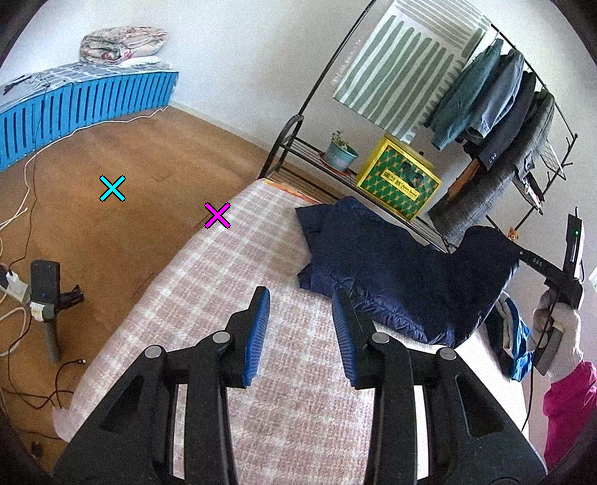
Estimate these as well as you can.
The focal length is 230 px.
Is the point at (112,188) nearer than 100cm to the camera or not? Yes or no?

yes

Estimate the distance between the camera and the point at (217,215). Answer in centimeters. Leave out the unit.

39.7

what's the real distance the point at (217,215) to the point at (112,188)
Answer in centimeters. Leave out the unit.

61.7

